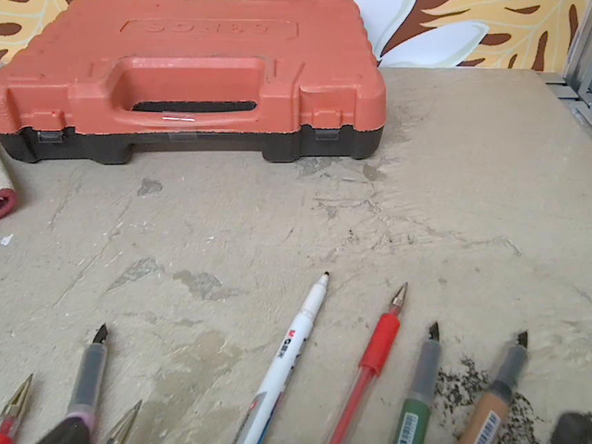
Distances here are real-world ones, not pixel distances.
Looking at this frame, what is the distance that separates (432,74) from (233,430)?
0.354m

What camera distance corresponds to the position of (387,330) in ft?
0.741

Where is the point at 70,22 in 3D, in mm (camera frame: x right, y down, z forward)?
(-184, -153, 376)

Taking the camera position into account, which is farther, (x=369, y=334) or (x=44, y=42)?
(x=44, y=42)

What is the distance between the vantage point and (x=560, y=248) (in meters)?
0.275

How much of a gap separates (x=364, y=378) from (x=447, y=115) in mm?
247

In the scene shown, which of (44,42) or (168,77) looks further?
(44,42)

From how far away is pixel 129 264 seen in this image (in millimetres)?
269

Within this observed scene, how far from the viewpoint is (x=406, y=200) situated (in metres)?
0.305

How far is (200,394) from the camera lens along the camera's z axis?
0.708 feet

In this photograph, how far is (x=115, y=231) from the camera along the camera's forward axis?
0.286m

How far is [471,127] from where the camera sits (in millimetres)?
368

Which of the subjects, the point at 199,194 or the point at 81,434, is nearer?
the point at 81,434

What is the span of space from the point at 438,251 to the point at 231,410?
143 mm

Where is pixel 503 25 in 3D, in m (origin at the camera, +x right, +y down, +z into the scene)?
(0.215, -0.190, 0.453)

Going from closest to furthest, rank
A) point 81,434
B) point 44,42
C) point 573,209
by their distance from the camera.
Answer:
point 81,434
point 573,209
point 44,42

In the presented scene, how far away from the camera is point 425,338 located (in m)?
0.234

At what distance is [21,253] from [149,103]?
0.120 meters

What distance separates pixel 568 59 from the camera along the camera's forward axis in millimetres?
471

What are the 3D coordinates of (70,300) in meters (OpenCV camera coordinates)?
(-0.117, 0.037, 0.252)

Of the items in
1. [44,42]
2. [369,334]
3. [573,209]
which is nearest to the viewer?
[369,334]

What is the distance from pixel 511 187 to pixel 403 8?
224 millimetres

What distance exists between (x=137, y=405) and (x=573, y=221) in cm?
27.1
